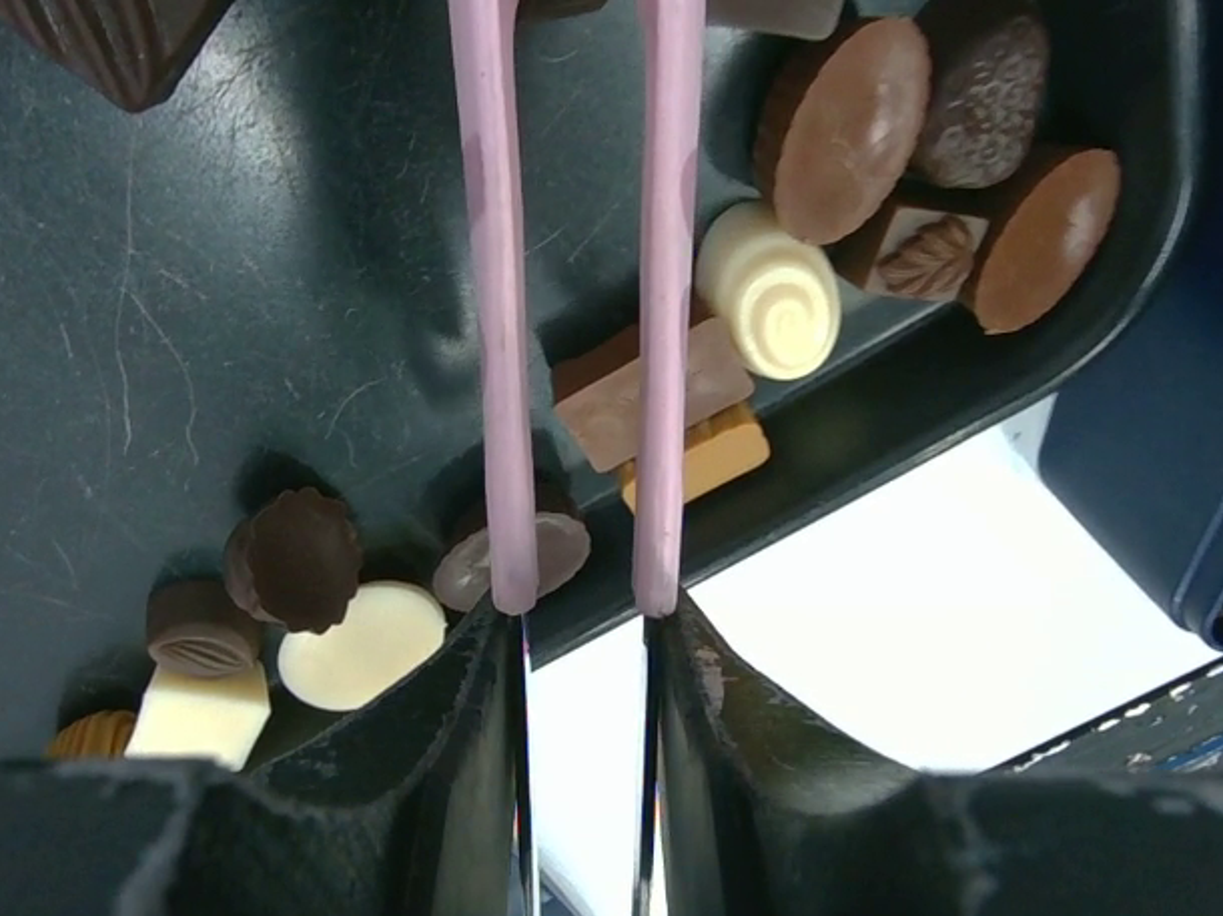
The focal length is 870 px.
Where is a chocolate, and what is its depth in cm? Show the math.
Position in the image: (849, 99)
Endpoints: (764, 102), (914, 147)
Size in the image = √((914 - 764)² + (147 - 102)²) = 157 px
Physical size ≈ 2.7 cm
Distance from the camera = focal length · physical size / size in the image = 870 · 2.7 / 157 = 15.0 cm
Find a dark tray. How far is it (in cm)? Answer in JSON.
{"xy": [99, 311], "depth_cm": 15.2}
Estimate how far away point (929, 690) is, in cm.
29.4
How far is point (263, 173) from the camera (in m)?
0.143
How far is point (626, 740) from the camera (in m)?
0.273
